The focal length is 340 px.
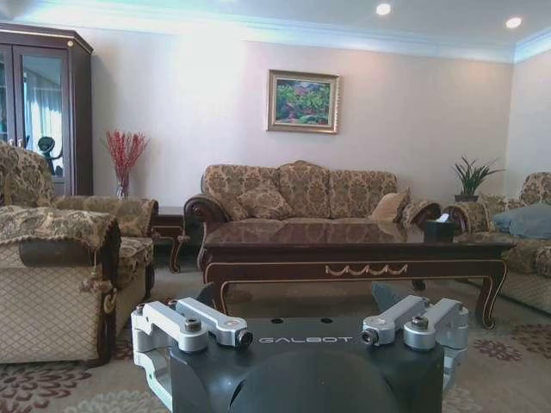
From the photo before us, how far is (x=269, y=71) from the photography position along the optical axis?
3585 millimetres

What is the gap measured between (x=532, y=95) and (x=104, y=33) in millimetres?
4609

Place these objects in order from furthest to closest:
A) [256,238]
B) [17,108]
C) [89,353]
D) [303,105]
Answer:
[303,105] > [17,108] > [256,238] > [89,353]

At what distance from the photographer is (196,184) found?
3597 mm

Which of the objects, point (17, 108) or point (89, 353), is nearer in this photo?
point (89, 353)

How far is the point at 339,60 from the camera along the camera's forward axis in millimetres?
3703

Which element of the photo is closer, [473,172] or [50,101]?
[50,101]

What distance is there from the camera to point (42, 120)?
9.869 ft

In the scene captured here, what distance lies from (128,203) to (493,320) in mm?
2285

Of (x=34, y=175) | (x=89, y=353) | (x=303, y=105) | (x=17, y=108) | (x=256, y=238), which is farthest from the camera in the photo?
(x=303, y=105)

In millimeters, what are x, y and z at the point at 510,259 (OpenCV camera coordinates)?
(1555, 320, 2229)

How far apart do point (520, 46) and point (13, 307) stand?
519.4 cm

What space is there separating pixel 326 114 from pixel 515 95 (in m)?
2.310

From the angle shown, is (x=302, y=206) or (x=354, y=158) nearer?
(x=302, y=206)

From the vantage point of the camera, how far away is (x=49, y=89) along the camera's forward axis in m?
2.974

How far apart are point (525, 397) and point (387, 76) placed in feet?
11.058

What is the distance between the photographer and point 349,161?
12.532 ft

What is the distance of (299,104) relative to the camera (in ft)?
12.036

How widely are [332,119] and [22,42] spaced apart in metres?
2.938

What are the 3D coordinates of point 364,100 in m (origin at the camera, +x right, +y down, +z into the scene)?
(0.985, -1.243, 3.783)

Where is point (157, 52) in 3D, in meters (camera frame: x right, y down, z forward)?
(-1.202, -1.617, 3.419)

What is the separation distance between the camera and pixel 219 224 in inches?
90.78

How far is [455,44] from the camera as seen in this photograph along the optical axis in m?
3.879
